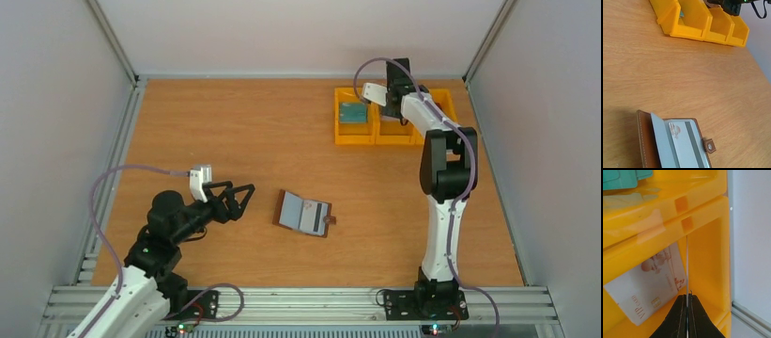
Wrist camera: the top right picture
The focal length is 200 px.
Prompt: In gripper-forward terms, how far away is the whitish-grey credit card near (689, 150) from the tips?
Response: Around 14.6 centimetres.

